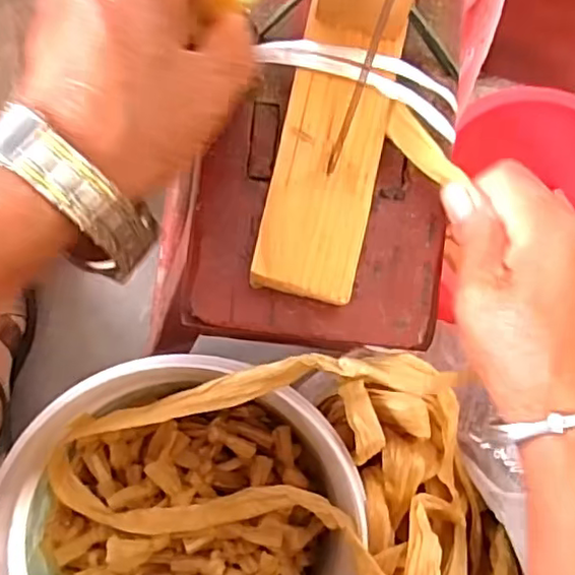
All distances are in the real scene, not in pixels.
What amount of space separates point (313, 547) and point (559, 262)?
0.398 m

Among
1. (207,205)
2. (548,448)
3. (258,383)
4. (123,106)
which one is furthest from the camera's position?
(258,383)

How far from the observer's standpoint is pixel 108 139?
217 mm

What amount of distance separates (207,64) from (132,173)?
54mm

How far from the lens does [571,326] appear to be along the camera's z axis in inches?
9.96

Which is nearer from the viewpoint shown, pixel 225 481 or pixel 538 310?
pixel 538 310

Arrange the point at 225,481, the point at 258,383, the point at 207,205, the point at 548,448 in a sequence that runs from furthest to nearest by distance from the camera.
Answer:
the point at 225,481 → the point at 258,383 → the point at 207,205 → the point at 548,448

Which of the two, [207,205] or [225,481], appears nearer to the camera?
[207,205]

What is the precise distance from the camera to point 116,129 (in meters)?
0.219

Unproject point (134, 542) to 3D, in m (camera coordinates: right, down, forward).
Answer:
(-0.118, 0.199, 0.481)

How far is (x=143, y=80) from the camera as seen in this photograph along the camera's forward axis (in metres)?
0.226

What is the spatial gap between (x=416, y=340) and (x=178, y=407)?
0.692 feet

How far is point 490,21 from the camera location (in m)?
0.375

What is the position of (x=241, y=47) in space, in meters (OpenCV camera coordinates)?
(-0.017, -0.092, 0.264)

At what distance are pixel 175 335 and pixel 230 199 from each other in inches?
9.77

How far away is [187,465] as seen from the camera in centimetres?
53.2

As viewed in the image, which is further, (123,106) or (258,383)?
(258,383)

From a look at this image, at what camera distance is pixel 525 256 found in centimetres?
25.9

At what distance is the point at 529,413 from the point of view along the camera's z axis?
0.825 feet

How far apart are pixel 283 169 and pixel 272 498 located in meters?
0.285

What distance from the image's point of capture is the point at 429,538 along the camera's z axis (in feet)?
1.396

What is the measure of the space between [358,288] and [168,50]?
12.8 centimetres

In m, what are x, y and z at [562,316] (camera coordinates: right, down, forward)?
(0.109, 0.012, 0.250)
